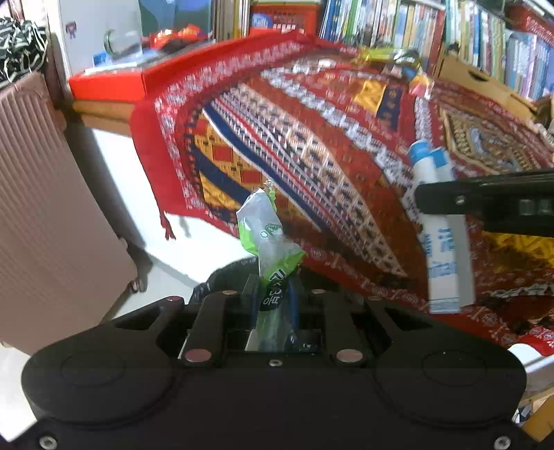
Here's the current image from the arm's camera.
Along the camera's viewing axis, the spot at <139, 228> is 73 cm out.
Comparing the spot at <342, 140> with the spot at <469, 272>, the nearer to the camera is the spot at <469, 272>.
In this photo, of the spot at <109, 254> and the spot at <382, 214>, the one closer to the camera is the spot at <382, 214>.
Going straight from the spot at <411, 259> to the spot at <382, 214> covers 7 cm.
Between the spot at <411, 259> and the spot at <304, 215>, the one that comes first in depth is the spot at <411, 259>.
